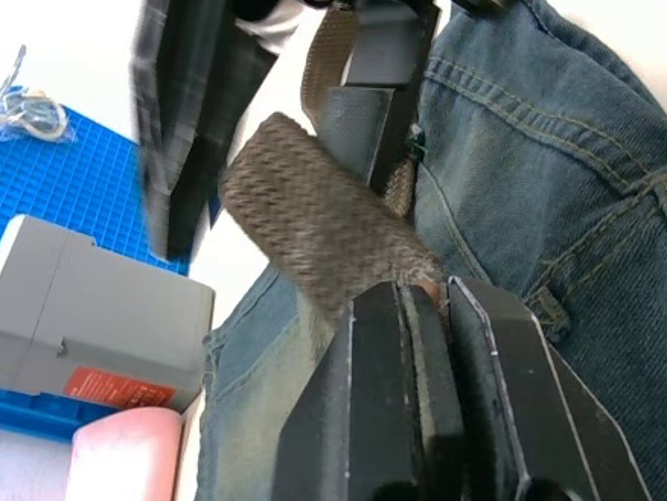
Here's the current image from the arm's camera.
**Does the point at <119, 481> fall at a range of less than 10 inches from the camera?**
no

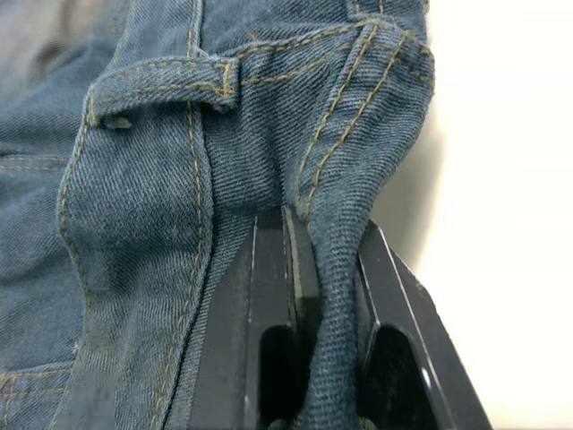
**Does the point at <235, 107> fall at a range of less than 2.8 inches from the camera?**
no

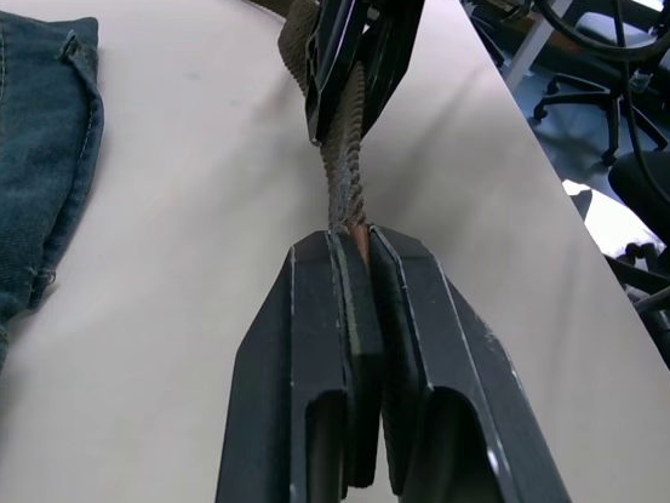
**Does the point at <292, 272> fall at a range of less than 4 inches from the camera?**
yes

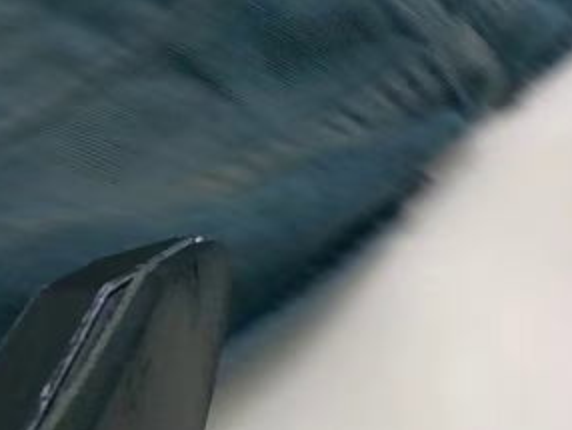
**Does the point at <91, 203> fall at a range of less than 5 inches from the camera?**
no

